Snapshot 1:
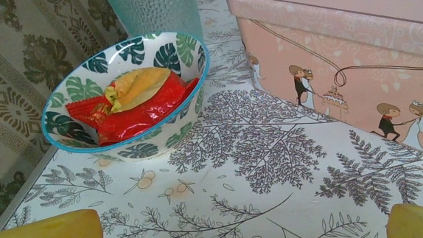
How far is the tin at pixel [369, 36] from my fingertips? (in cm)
10.7 cm.
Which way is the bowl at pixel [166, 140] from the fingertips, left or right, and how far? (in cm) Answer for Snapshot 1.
4.9 cm left.
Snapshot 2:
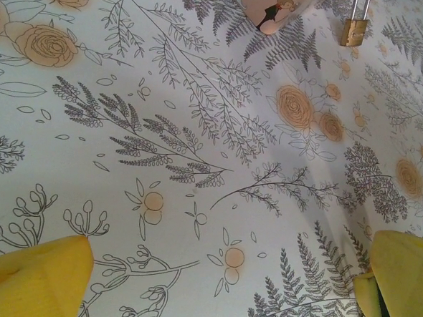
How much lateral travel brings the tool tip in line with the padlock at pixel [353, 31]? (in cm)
12.8 cm right.
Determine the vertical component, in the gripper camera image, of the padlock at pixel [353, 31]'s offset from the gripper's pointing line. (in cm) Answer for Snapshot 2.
5.3 cm up.
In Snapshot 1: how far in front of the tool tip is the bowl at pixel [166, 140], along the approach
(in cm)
9.0 cm.
